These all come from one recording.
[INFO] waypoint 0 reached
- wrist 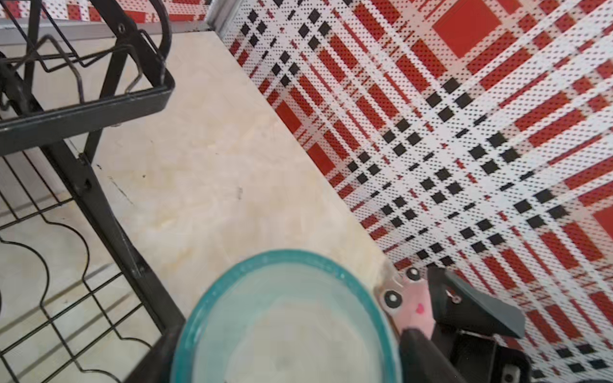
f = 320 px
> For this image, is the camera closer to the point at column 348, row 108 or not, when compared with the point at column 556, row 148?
nope
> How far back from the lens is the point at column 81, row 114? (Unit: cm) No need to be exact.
15 cm
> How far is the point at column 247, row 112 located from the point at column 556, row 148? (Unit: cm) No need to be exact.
50 cm
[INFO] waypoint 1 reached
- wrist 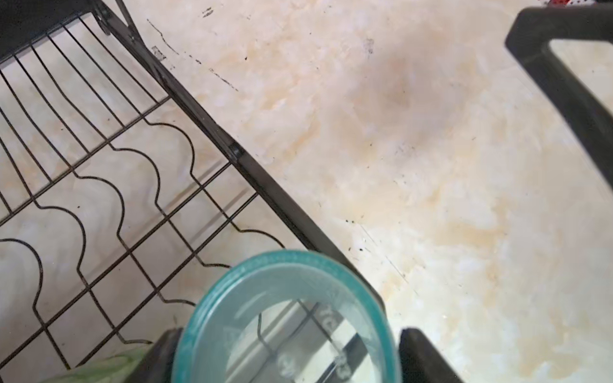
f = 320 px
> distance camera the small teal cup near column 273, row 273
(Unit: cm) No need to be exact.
10 cm
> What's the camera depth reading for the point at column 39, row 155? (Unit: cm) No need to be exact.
28 cm
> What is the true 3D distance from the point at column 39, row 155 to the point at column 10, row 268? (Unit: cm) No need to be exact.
9 cm
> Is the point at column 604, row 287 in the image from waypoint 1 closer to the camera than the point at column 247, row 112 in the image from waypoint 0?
yep
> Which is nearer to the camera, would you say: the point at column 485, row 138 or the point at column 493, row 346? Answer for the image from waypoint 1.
the point at column 493, row 346
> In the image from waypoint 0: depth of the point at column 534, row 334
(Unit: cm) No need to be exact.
64 cm
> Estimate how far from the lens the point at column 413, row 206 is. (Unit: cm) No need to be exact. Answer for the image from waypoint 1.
30 cm
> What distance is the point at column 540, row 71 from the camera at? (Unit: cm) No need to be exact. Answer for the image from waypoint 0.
47 cm
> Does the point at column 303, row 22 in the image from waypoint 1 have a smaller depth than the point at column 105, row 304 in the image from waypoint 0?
nope
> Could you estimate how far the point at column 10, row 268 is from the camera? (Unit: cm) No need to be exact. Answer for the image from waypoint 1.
24 cm
